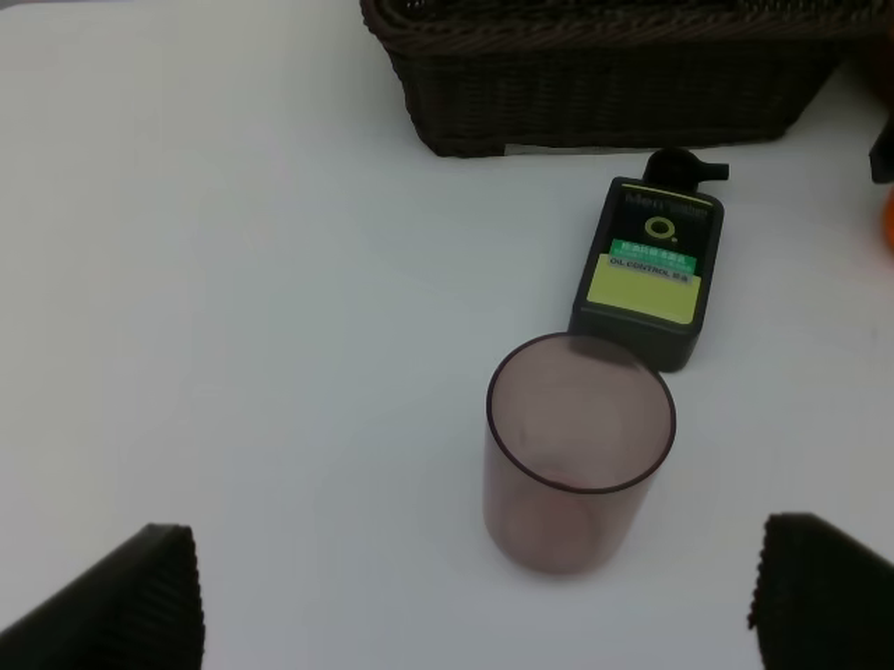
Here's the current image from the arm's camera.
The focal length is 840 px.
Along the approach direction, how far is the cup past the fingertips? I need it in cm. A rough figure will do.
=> 23
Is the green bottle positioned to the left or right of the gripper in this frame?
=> right
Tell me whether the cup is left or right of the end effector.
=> right
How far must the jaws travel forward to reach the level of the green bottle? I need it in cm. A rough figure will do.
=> 31
